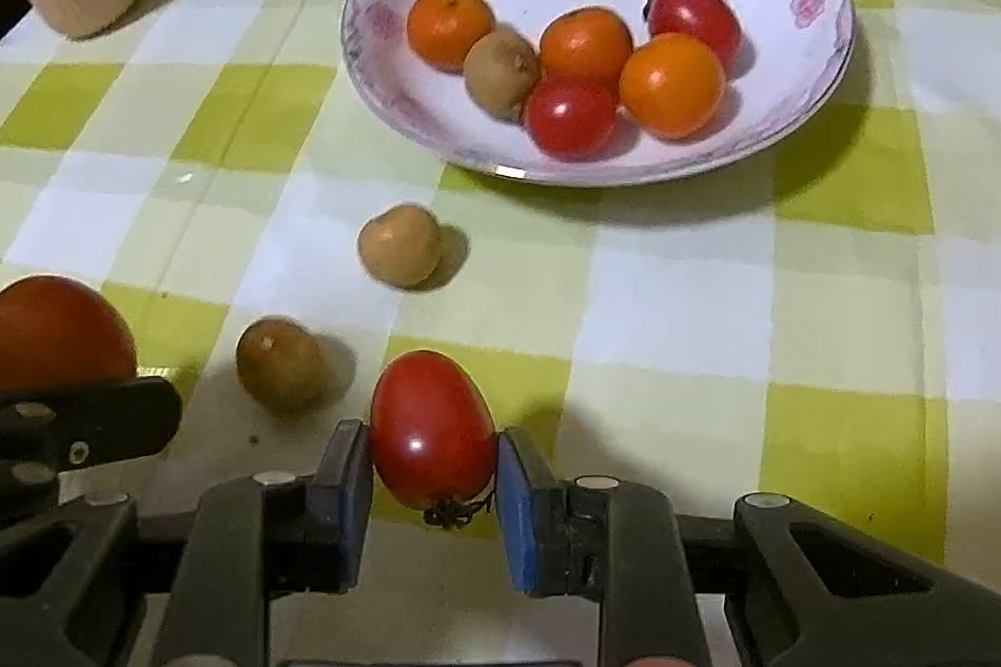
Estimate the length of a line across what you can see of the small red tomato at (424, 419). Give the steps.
Real span ≈ 2.9 cm
Edges: (399, 357), (457, 502)
Apparent span = sqrt((457 - 399)^2 + (502 - 357)^2) = 156 px
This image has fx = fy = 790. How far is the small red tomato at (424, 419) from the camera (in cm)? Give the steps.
Distance from the camera = focal length * real span / apparent span = 790 * 2.9 / 156 = 14.7 cm
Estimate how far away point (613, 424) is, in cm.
20.7
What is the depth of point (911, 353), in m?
0.20
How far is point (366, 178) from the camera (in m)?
0.27
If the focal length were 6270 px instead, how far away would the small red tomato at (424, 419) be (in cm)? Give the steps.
Distance from the camera = focal length * real span / apparent span = 6270 * 2.9 / 156 = 116.6 cm
